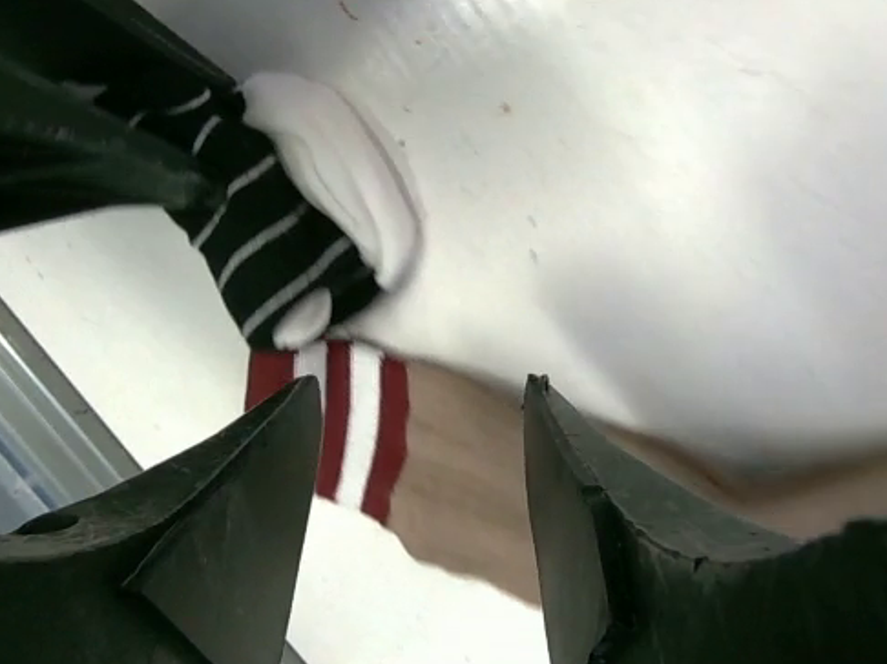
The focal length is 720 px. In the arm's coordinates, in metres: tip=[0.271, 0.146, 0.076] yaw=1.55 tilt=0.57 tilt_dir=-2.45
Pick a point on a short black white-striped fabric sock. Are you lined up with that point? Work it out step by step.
Short black white-striped fabric sock: pixel (274, 250)
Where the gripper would land: (515, 281)
Gap right in the picture ≈ -0.057 m
Gap up in the picture ≈ 0.012 m
Picture right, in the arm's axes = (cos(yaw), sin(yaw)) = (cos(1.55), sin(1.55)) = (0.021, 1.000)
Picture up, in the arm's axes = (-sin(yaw), cos(yaw)) = (-1.000, 0.021)
Move = gap right × picture right + gap up × picture up = -0.057 × (0.021, 1.000) + 0.012 × (-1.000, 0.021) = (-0.013, -0.057) m
Target = tip + move = (0.271, 0.146) + (-0.013, -0.057) = (0.258, 0.089) m
Distance to move = √((-0.013)² + (-0.057)²) = 0.058 m
Lined up (within 0.02 m)? 0.058 ≥ 0.02, so no
